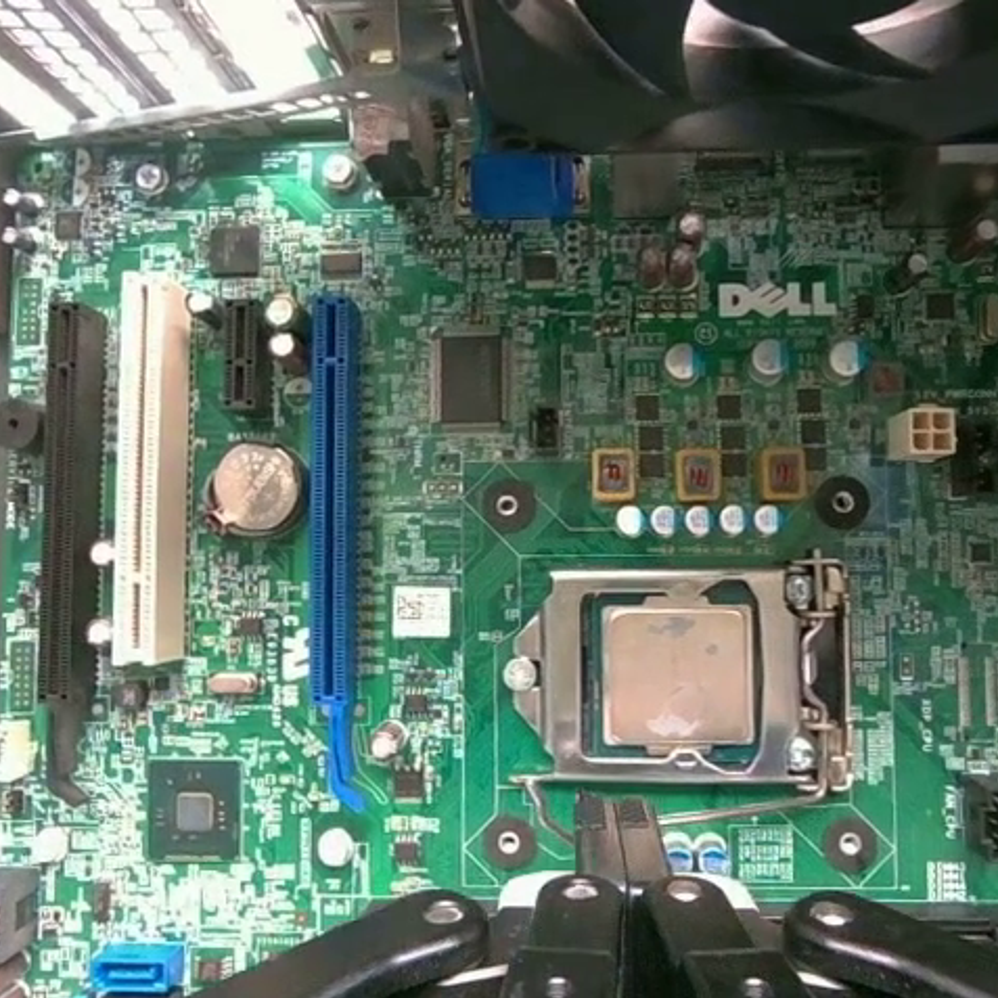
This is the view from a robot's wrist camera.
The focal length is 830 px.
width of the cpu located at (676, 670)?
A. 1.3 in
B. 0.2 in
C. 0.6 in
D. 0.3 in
A
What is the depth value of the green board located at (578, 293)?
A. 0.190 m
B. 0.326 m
A
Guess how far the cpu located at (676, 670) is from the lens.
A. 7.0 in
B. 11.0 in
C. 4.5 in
A
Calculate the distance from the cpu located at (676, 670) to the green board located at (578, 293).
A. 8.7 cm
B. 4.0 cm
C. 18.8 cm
A
